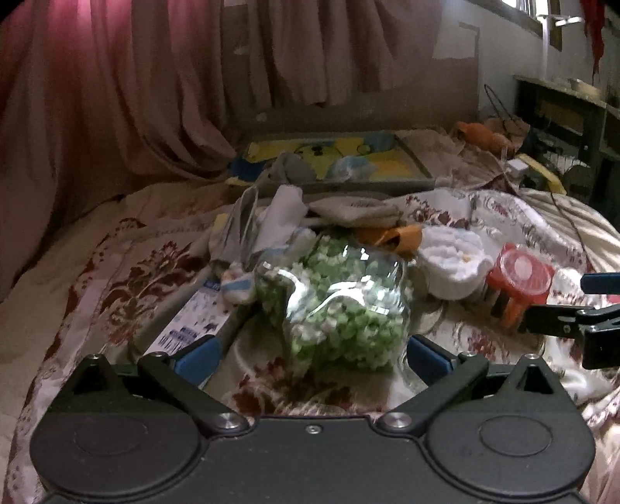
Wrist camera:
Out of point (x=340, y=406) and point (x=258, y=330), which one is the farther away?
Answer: My answer is point (x=258, y=330).
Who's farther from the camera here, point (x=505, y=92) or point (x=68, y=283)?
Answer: Point (x=505, y=92) lies farther out.
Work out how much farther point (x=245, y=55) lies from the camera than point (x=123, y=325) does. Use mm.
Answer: My estimate is 298 millimetres.
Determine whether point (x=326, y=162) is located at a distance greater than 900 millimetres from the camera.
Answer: No.
